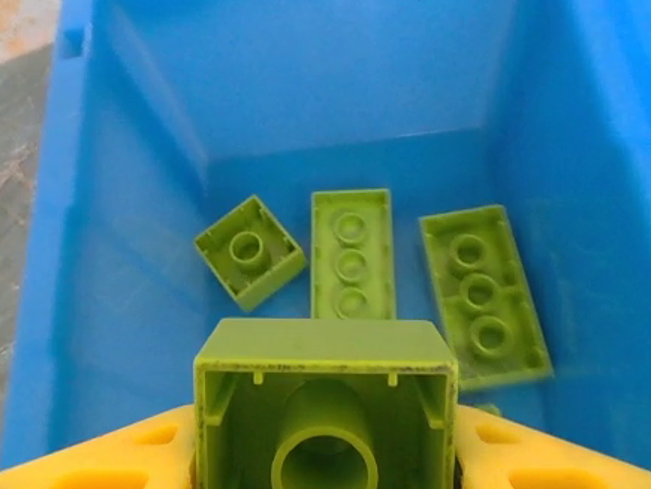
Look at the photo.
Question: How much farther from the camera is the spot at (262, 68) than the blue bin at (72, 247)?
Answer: The spot at (262, 68) is 2.7 in farther back.

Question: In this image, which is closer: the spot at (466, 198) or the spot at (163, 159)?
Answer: Pretty sure it's the spot at (163, 159).

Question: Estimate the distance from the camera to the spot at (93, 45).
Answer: That's 6.5 in.

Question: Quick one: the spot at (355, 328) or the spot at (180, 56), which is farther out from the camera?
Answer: That's the spot at (180, 56).

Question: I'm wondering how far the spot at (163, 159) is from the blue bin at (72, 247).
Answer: That's roughly 3.1 in.

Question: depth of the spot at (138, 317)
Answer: Roughly 6.9 in from the viewpoint.

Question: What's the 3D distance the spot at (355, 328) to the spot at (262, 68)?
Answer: That's roughly 5.9 in.

